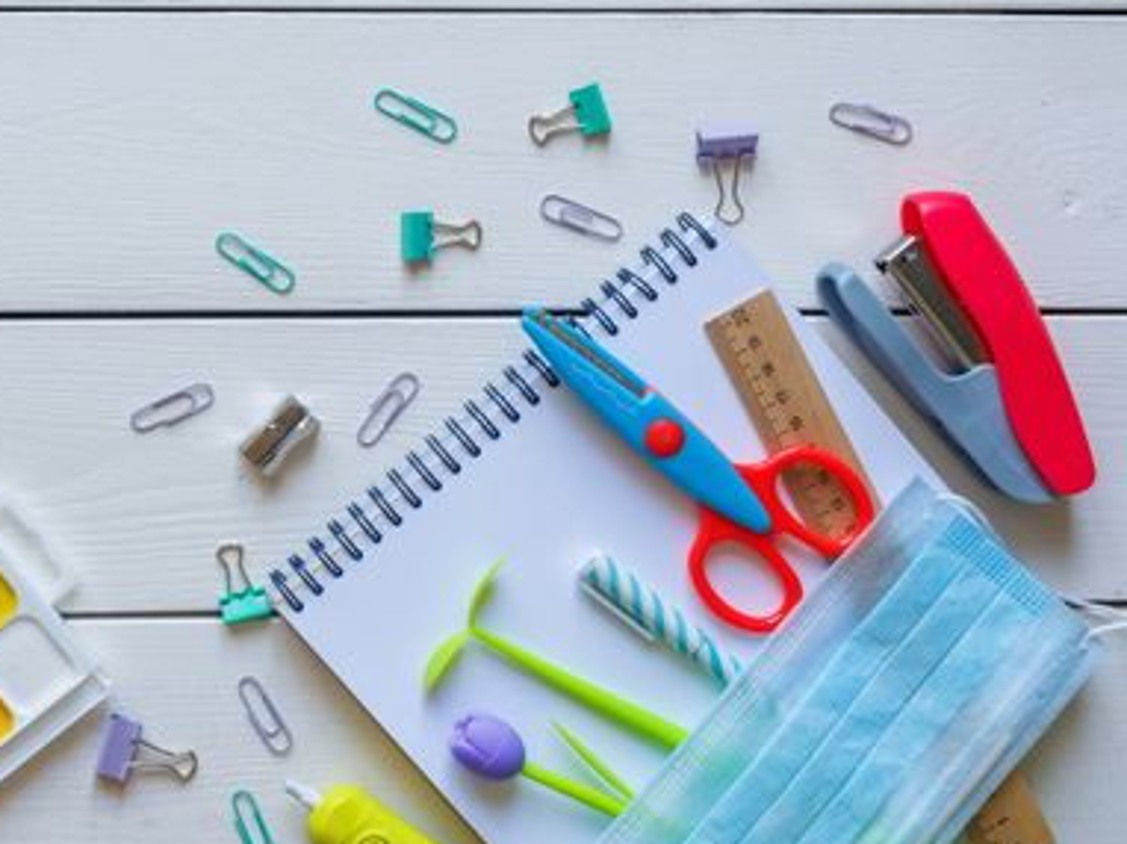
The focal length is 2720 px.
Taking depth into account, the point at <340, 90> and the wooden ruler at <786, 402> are 19 centimeters apart.
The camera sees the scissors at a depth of 92 centimeters.
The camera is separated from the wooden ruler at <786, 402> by 93 centimeters.
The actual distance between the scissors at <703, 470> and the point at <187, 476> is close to 18 centimeters.
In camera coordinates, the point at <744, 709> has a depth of 92 centimeters.
